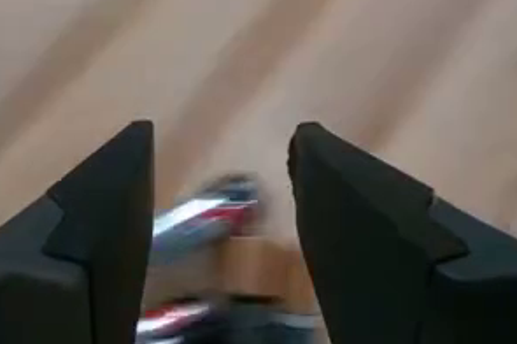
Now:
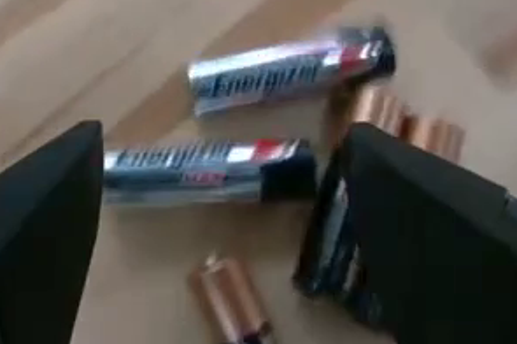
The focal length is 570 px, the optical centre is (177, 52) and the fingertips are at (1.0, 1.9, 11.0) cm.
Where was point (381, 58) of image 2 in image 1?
[249, 200]
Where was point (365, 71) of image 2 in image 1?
[237, 218]
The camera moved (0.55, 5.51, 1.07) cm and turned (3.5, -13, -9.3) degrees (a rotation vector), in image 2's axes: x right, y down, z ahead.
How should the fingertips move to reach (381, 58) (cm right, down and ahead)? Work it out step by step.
Same point in image 1: (249, 200)
Lens distortion: small
Corrected for the turn = (249, 200) rotated by (-3.5, 13, 9.3) degrees = (358, 268)
Shift in y = 268 - 58 = 210 px
Pixels from centre = 268 - 52 = 216 px
Depth = (focal length * move down - pixels from centre * move ahead) / shift = (570 * 5.51 - 216 * 1.07) / 210 = (3140.7 - 231.12) / 210 = 2909.58 / 210 = 13.9 cm
Right of the camera = (x - centre x) * depth / focal length = (381 - 177) * 13.9 / 570 = 5.0 cm
Down from the camera = (y - centre y) * depth / focal length = (58 - 52) * 13.9 / 570 = 0.1 cm
From the fingertips = (right, down, depth) - fingertips = (5.0, 0.1, 13.9) - (1.0, 1.9, 11.0) = (4.0, -1.8, 2.9) cm
Between the fingers? no
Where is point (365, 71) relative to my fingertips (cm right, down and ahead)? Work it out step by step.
Same point in image 1: (237, 218)
Lens distortion: small
Corrected for the turn = (237, 218) rotated by (-3.5, 13, 9.3) degrees = (342, 284)
Shift in y = 284 - 71 = 213 px
Pixels from centre = 284 - 52 = 232 px
Depth = (focal length * move down - pixels from centre * move ahead) / shift = (570 * 5.51 - 232 * 1.07) / 213 = (3140.7 - 248.24) / 213 = 2892.46 / 213 = 13.6 cm
Right of the camera = (x - centre x) * depth / focal length = (365 - 177) * 13.6 / 570 = 4.5 cm
Down from the camera = (y - centre y) * depth / focal length = (71 - 52) * 13.6 / 570 = 0.5 cm
From the fingertips = (right, down, depth) - fingertips = (4.5, 0.5, 13.6) - (1.0, 1.9, 11.0) = (3.5, -1.4, 2.6) cm
Between the fingers? no
